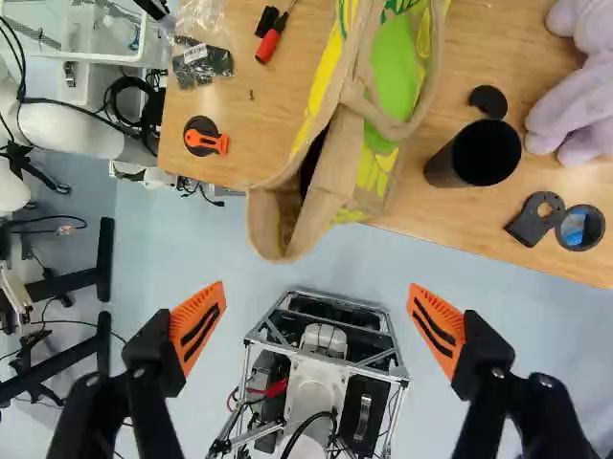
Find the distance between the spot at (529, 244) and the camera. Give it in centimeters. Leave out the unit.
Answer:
44.5
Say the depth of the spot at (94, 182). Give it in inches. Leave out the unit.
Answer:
55.4
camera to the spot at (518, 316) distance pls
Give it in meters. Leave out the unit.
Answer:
1.108
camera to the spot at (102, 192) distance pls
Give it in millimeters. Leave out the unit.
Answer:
1409
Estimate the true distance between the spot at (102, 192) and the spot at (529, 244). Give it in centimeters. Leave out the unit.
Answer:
202.8
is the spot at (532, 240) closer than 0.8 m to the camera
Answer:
yes
